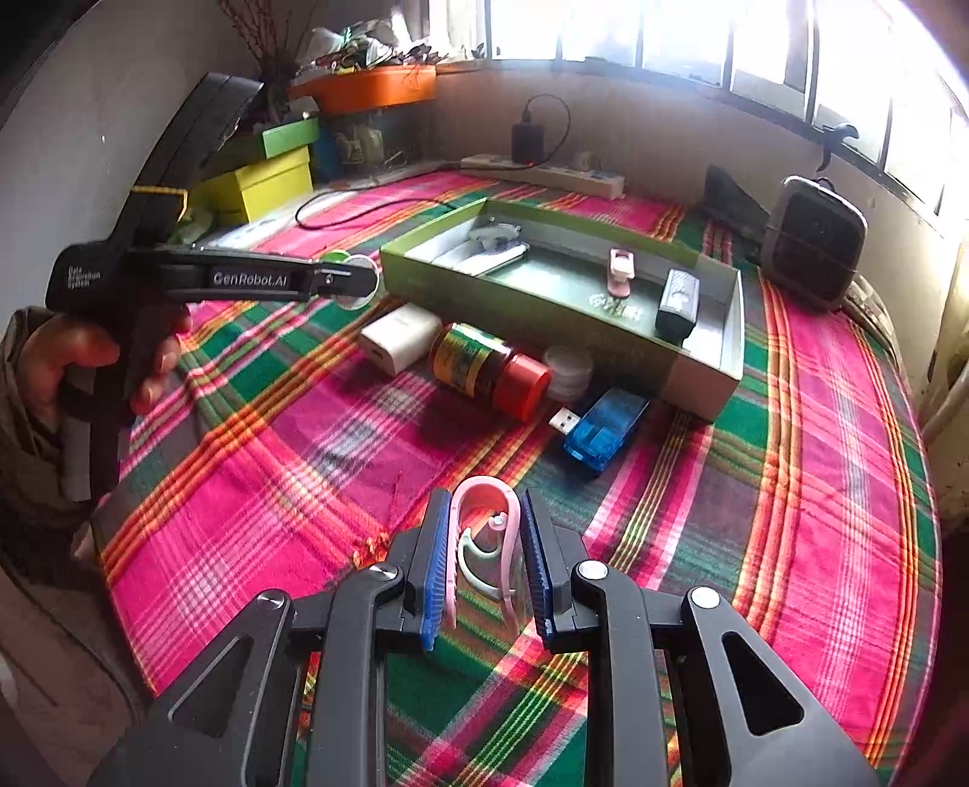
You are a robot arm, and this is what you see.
Q1. After trading the spots of the white charger and the white disc, which way would the white disc have moved in the picture, left or right?
A1. left

Q2. Suppose I mirror this picture across its horizontal axis. Would the box at (702, 376) then appear on the right or left?
A2. right

